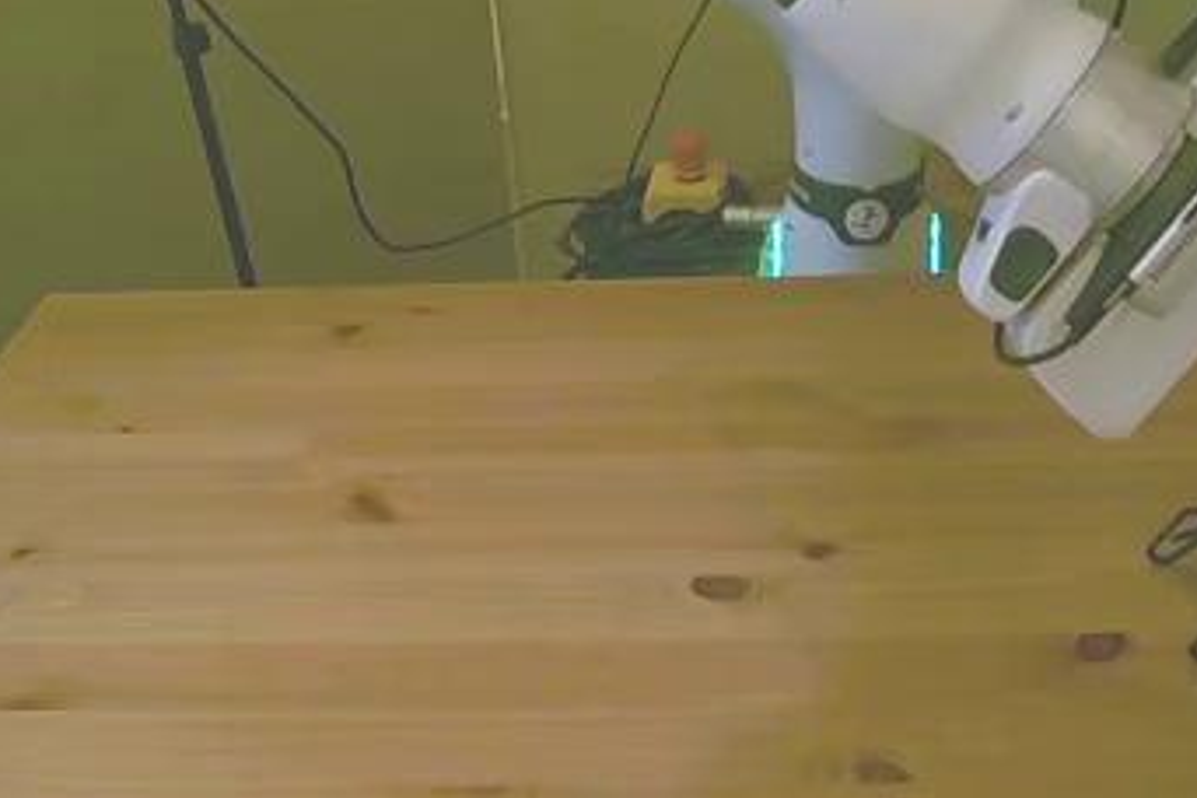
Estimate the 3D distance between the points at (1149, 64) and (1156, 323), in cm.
11.1
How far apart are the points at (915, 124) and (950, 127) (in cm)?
1.5
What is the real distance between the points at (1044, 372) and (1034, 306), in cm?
3.1
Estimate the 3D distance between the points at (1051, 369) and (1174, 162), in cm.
10.1
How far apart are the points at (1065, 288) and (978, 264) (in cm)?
4.1
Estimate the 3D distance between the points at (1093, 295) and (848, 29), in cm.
16.1
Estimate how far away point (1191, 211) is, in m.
0.60
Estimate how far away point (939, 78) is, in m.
0.57
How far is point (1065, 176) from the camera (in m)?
0.57
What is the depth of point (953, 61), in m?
0.56
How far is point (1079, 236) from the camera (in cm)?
58.3
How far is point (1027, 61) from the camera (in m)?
0.56
